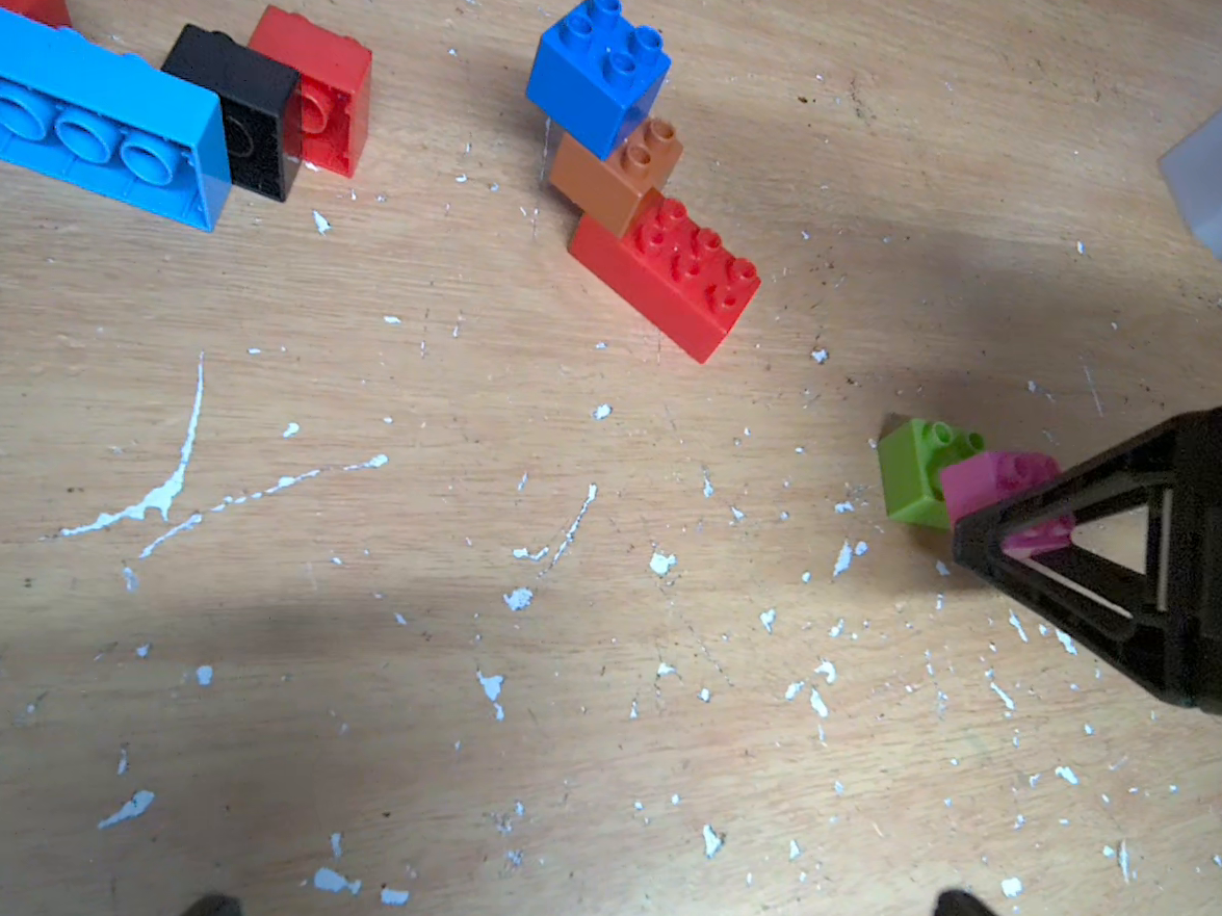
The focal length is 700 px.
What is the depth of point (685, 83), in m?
0.31
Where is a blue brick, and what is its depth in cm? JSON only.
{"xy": [57, 104], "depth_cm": 18.9}
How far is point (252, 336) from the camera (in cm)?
20.7
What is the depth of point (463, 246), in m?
0.24
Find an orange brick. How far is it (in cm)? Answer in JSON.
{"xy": [613, 191], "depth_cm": 22.8}
